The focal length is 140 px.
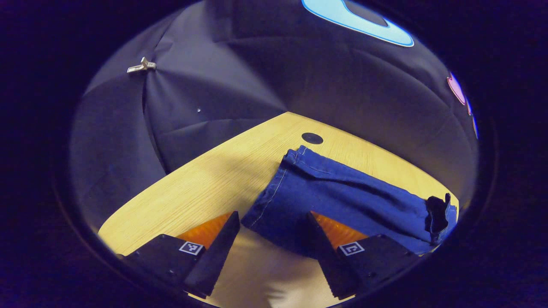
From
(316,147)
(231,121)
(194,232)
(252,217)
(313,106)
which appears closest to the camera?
(194,232)

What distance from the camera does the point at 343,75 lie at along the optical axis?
23.7cm

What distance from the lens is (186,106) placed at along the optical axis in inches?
14.57

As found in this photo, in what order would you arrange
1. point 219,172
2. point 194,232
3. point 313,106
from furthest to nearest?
point 313,106
point 219,172
point 194,232

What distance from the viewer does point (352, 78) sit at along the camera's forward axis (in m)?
0.232

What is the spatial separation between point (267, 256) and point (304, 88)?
407 millimetres

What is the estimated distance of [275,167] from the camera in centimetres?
21.5

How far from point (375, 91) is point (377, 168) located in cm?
20.9

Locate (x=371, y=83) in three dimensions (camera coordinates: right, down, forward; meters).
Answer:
(0.229, -0.192, 0.211)

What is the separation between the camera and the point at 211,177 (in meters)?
0.175

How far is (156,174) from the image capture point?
375 mm

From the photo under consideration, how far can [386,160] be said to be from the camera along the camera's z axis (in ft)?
0.917

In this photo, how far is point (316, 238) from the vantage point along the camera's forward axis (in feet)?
0.322

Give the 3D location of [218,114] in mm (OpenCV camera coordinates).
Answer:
(-188, -165, 432)

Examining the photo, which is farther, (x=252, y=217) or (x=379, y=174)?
(x=379, y=174)

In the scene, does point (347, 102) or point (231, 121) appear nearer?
point (347, 102)

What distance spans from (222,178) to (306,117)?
353mm

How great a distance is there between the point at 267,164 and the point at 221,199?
9.6cm

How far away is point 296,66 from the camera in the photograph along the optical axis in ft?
0.917

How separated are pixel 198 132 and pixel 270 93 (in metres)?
0.291

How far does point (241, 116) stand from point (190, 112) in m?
0.187

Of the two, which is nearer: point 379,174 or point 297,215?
point 297,215

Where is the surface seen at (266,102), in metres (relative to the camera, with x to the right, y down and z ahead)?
(-0.021, -0.203, 0.418)
